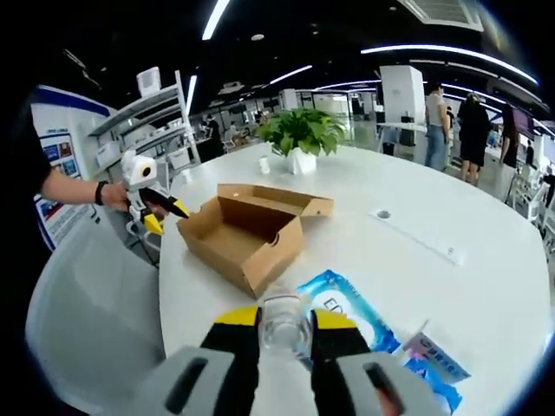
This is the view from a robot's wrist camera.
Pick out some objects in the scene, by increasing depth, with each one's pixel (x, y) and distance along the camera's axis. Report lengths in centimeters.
- blue plastic packet: [329, 289], 26.0 cm
- open cardboard box: [250, 234], 47.2 cm
- green potted plant: [299, 135], 65.2 cm
- small white bottle: [264, 168], 86.4 cm
- small white bottle: [186, 176], 109.3 cm
- white metal shelf: [163, 136], 188.3 cm
- white metal shelf: [174, 108], 235.2 cm
- gray chair: [228, 144], 495.8 cm

